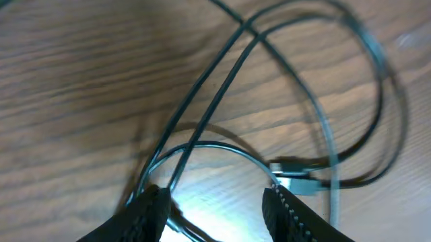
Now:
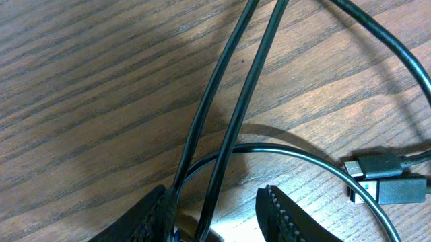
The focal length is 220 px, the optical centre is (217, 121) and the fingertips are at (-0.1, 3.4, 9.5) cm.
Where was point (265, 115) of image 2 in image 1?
[224, 123]
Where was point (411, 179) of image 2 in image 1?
[310, 180]
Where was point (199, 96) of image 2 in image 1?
[177, 104]
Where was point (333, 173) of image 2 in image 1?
[263, 170]
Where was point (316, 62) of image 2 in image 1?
[262, 94]
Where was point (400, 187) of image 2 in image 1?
[302, 184]
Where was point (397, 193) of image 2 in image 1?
[300, 188]
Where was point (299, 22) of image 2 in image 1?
[255, 66]
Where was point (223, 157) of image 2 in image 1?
[188, 151]
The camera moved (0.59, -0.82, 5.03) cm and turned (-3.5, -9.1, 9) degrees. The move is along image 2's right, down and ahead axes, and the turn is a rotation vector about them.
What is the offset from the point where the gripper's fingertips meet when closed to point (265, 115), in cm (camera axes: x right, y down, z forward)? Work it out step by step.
Match in image 1: (224, 123)
Lens distortion: small
With the camera's turn undone = (224, 123) rotated by (3.5, 9.1, -9) degrees = (259, 106)
Disparity in y = 106 - 115 = -9 px, too small to triangulate
Depth: about 11.4 cm
Right of the camera = (x - centre x) * depth / focal length = (265 - 217) * 11.4 / 220 = 2.5 cm
Down from the camera = (y - centre y) * depth / focal length = (115 - 121) * 11.4 / 220 = -0.3 cm
Offset = (right, down, depth) - fingertips = (2.5, -0.3, 11.4) - (-0.1, 3.4, 9.5) = (2.6, -3.7, 1.9) cm
Between the fingers? no
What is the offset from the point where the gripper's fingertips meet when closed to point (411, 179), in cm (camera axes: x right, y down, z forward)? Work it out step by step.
Match in image 1: (310, 180)
Lens distortion: small
With the camera's turn undone = (310, 180) rotated by (3.5, 9.1, -9) degrees = (361, 151)
Disparity in x = 361 - 411 = -50 px
Pixels from centre = 361 - 217 = 144 px
Depth = (focal length * move right - pixels from centre * move ahead) / disparity = (220 * 0.59 - 144 * 5.03) / (-50) = (129.8 - 724.32) / (-50) = -594.52 / (-50) = 11.9 cm
Right of the camera: about 10.7 cm
Down from the camera: about 3.2 cm
Offset = (right, down, depth) - fingertips = (10.7, 3.2, 11.9) - (-0.1, 3.4, 9.5) = (10.8, -0.2, 2.4) cm
Between the fingers? no
